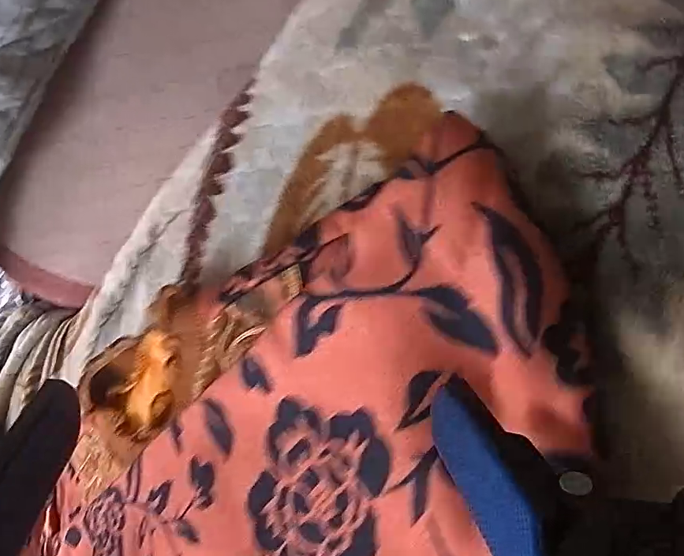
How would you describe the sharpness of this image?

The image is rather soft, with some visible blurring.

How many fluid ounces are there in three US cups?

There are 24 US fluid ounces in three US cups.

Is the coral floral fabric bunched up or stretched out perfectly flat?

Bunched up

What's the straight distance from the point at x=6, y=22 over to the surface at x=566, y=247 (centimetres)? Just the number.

38.2

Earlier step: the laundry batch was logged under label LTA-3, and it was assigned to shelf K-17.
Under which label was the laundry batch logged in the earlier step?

The laundry batch was logged under label LTA-3.

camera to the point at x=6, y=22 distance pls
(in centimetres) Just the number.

26.2

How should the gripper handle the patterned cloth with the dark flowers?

It should grasp the cloth gently by an edge and lift it slowly to avoid snagging or tearing it.

